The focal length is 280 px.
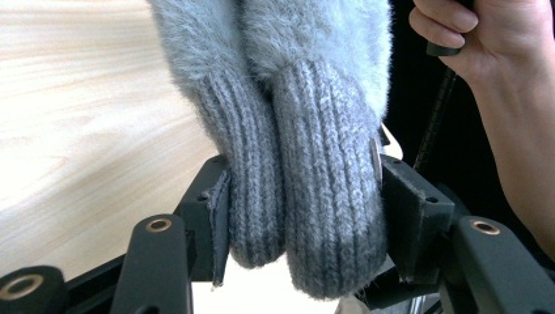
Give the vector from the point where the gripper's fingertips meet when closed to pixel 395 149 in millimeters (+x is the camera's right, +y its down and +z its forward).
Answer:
(195, -18, 375)

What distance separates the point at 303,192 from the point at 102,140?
18.8cm

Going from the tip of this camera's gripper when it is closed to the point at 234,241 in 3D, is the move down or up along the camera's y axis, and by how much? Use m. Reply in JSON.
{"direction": "down", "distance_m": 0.019}

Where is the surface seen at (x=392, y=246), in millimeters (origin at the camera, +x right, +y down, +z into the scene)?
(34, 27, 83)

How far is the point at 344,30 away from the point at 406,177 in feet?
0.156

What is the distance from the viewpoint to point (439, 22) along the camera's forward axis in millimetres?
207

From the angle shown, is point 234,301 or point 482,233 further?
point 234,301

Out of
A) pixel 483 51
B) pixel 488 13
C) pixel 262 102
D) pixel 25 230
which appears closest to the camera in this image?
pixel 262 102

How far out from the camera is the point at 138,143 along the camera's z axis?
0.732ft

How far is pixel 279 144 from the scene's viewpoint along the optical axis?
88 millimetres

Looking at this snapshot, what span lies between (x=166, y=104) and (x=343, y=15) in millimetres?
209

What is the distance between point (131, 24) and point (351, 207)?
29.2cm

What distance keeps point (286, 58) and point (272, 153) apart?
0.029m

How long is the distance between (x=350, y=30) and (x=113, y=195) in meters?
0.185

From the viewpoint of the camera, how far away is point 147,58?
26.7 centimetres

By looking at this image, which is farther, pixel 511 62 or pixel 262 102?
pixel 511 62

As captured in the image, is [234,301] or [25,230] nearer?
[25,230]

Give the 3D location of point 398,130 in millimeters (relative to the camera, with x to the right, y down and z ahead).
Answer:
(232, -49, 537)

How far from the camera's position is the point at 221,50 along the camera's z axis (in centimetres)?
8.8

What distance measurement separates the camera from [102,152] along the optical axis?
0.669 feet

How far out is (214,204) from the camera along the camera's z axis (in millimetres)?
72

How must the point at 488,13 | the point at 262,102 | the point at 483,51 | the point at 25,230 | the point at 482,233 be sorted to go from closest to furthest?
the point at 482,233
the point at 262,102
the point at 25,230
the point at 488,13
the point at 483,51

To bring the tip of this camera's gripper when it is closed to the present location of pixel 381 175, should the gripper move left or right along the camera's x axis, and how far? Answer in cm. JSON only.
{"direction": "right", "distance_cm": 2.2}

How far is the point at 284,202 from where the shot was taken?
0.284ft

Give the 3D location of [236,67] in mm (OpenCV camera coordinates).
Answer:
(-13, -28, 89)

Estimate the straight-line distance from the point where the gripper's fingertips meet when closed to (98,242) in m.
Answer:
0.147

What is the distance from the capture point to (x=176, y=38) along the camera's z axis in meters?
0.086
